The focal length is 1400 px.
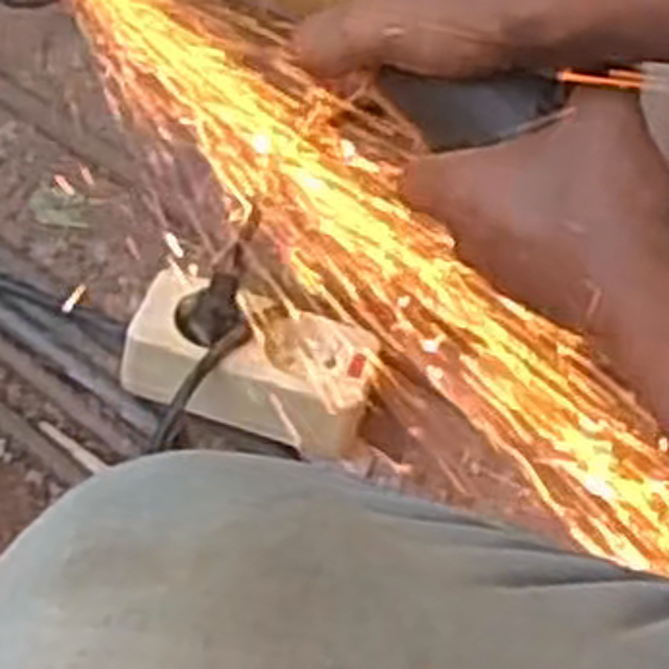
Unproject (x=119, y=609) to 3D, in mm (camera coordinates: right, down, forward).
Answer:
(-36, 46, 232)

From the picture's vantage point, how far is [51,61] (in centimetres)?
73.1

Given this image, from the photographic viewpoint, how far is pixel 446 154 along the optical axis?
51.8 centimetres

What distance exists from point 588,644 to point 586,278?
0.703 ft

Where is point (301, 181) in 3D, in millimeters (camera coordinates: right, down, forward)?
(-14, -66, 604)

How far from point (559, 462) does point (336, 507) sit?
0.393 meters

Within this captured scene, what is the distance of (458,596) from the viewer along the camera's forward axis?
0.253 metres

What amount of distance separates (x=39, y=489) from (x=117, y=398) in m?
0.058

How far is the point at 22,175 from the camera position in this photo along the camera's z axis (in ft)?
2.344

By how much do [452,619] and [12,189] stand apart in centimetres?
51.5

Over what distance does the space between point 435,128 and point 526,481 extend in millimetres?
196

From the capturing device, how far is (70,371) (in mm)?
680

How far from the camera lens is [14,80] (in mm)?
727

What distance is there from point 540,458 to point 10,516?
0.255 metres

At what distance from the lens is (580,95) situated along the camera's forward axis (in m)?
0.498

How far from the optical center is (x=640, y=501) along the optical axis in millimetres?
638

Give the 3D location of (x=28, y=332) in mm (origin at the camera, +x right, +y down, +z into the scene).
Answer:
(-150, -1, 684)

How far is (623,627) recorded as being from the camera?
0.276m
